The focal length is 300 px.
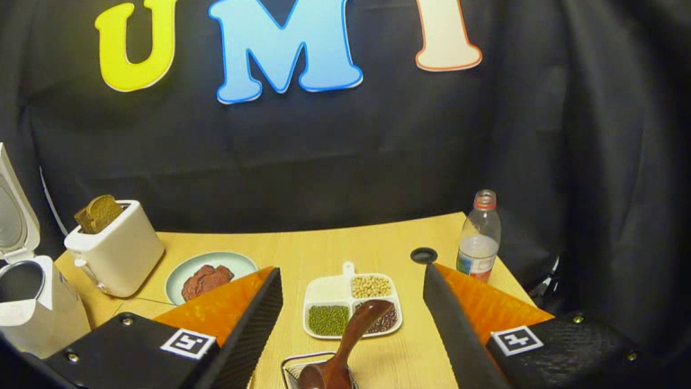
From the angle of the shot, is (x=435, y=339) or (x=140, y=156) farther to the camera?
(x=140, y=156)

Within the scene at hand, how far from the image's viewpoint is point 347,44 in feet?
1.843

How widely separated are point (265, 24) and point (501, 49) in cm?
58.4

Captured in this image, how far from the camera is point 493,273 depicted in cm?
46.7

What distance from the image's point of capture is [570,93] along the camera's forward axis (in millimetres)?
503

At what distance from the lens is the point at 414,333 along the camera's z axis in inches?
15.15

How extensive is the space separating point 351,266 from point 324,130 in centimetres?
34.6

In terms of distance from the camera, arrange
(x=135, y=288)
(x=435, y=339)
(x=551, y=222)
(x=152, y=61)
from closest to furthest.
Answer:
(x=435, y=339), (x=135, y=288), (x=152, y=61), (x=551, y=222)

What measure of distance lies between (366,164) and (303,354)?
489mm

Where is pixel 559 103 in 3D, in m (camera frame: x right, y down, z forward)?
(0.530, -0.229, 0.534)

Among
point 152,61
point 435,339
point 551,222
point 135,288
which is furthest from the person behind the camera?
point 551,222

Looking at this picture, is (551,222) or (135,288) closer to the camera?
(135,288)

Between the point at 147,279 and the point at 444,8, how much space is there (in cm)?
100.1

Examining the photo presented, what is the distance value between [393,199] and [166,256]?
1.964 ft

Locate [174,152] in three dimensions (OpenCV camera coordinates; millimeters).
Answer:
(-441, -104, 645)

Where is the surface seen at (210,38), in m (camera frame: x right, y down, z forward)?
(-0.326, -0.401, 0.531)

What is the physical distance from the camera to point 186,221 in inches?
28.84

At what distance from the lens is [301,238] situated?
0.659 meters

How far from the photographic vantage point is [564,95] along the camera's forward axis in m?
0.520

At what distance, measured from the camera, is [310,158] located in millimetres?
670

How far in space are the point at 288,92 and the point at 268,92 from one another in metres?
0.046

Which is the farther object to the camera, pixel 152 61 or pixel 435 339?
pixel 152 61

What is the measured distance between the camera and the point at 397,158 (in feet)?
2.227
